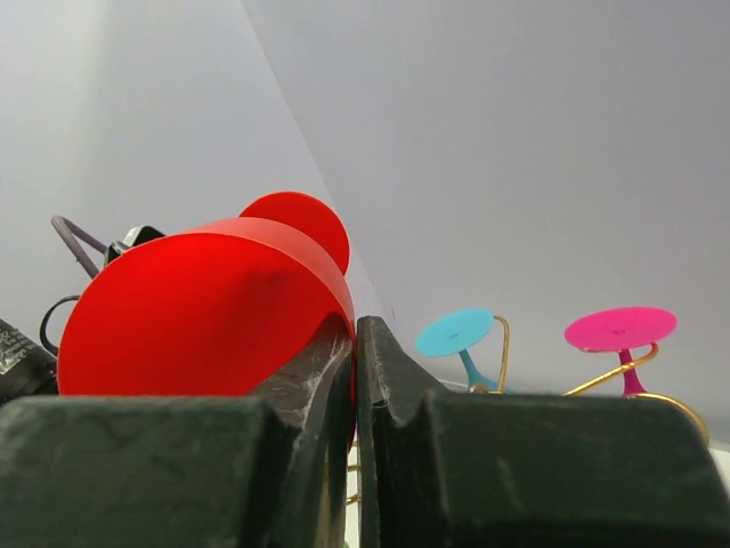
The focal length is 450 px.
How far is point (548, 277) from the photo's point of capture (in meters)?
0.677

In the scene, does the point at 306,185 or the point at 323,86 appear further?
the point at 306,185

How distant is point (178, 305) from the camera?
142mm

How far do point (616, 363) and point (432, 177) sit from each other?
1.315 feet

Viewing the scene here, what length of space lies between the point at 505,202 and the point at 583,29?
24.4 centimetres

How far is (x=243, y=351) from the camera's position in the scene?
15.2cm

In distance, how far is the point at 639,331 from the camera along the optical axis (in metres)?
0.313

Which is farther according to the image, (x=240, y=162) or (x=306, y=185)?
(x=306, y=185)

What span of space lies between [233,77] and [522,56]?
0.527m

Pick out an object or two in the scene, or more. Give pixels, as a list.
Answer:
- teal glass [459,333]

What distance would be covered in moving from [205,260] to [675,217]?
55.8 centimetres

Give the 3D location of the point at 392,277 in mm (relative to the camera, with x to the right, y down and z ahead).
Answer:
(65, 15, 944)

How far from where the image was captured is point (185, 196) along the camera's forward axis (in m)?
0.770

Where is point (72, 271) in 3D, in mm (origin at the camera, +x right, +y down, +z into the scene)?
(-437, 1, 668)

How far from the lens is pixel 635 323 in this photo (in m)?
0.324

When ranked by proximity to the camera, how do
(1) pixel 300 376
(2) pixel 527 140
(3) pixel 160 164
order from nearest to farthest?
(1) pixel 300 376 < (2) pixel 527 140 < (3) pixel 160 164

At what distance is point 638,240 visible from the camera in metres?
0.555

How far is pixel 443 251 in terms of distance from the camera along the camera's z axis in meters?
0.805
